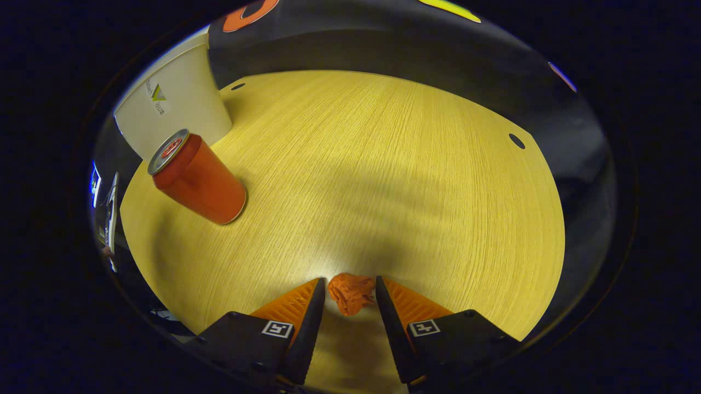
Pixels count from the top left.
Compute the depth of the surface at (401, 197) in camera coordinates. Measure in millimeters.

Roughly 185mm from the viewpoint.

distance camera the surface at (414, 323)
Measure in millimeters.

Close to 67mm.

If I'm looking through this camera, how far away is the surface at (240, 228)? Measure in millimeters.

163mm.

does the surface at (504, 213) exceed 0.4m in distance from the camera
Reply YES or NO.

NO

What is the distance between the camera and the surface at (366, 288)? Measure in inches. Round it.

It's 5in away.

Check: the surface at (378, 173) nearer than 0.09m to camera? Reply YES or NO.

NO

